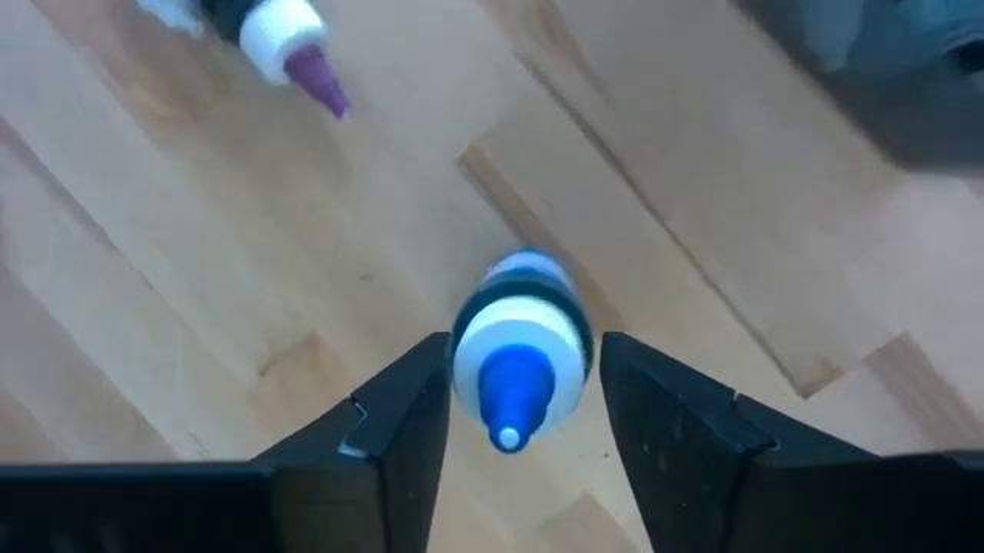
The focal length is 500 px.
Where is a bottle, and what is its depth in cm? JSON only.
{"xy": [520, 332], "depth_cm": 9.7}
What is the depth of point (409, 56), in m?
0.187
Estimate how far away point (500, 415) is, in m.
0.082
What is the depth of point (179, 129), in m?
0.201
